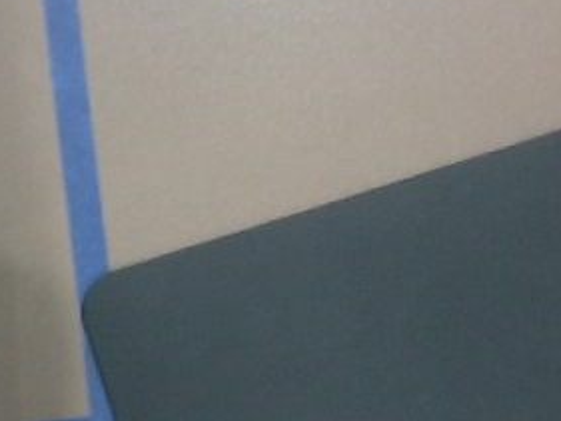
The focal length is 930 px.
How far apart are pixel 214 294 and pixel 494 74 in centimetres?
11.0

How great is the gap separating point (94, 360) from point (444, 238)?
0.362ft

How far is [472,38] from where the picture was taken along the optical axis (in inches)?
11.64

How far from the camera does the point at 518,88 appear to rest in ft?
0.976

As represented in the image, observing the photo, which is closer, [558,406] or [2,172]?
[2,172]

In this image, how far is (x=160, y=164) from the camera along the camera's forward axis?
0.876ft

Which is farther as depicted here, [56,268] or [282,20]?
[282,20]

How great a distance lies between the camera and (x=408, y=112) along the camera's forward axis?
0.944ft

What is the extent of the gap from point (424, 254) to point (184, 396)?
83mm

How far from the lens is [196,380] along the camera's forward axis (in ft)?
0.860

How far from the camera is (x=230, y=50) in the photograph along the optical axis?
276 mm

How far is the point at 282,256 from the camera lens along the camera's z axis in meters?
0.273

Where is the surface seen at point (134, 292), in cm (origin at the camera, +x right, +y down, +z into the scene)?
(-4.1, 2.3, 26.0)

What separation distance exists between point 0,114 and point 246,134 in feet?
0.233

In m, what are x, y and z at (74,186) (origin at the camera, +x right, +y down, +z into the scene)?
(-0.058, -0.007, 0.260)

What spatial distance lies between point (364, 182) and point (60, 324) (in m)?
0.099

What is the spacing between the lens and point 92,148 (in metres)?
0.263

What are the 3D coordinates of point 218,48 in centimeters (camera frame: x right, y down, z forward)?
(-1.8, -4.7, 27.5)

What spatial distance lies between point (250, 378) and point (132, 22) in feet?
0.356

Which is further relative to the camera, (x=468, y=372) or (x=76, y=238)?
(x=468, y=372)

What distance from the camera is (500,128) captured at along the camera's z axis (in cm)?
29.5
